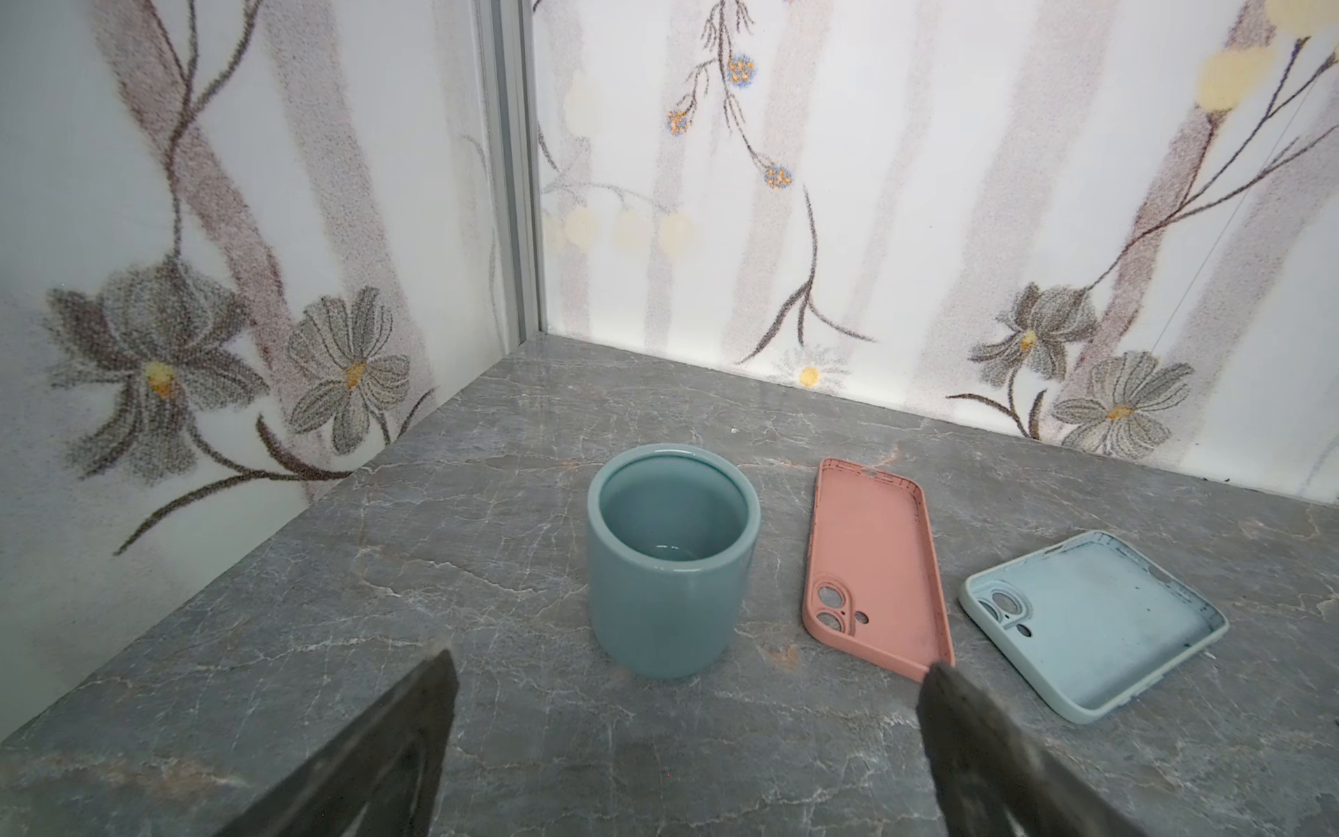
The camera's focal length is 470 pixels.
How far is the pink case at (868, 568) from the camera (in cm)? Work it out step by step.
Physical span ≈ 7.8 cm
Edge pixels: (808, 562), (939, 577)
Span in the image = √((939 - 808)² + (577 - 562)²) = 132 px
Depth = focal length · physical span / span in the image = 470 · 7.8 / 132 = 27.8 cm
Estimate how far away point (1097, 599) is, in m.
0.28
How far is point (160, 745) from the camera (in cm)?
18.0
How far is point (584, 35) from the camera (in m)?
0.41
